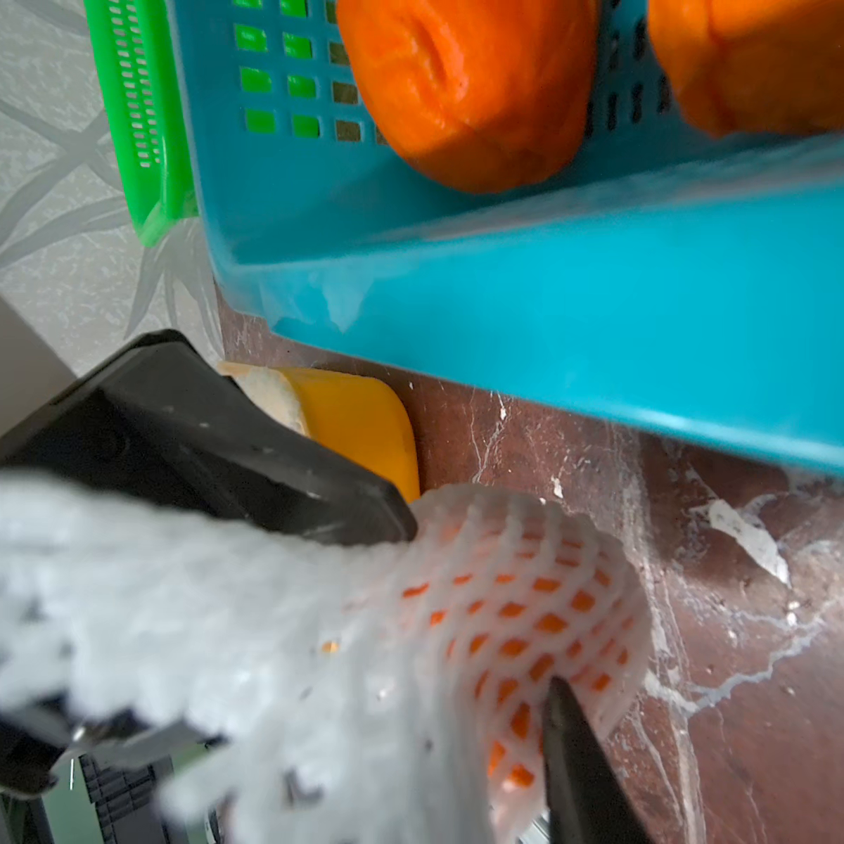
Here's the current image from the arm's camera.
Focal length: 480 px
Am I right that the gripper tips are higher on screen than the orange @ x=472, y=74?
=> no
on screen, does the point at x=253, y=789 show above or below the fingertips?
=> below
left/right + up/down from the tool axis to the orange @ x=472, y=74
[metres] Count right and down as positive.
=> (-0.004, -0.107)
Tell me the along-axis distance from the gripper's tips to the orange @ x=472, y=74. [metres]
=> 0.074
